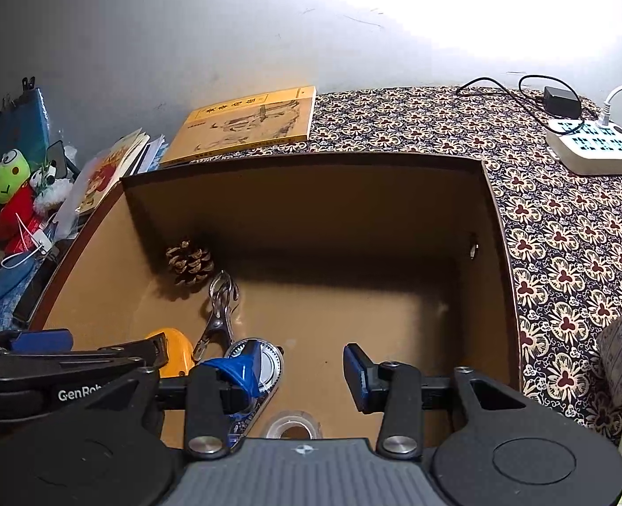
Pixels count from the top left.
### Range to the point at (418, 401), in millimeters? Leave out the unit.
71

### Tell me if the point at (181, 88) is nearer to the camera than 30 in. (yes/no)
yes

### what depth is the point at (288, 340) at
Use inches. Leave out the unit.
10.3

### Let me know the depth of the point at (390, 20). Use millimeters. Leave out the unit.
438

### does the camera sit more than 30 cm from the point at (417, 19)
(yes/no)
yes

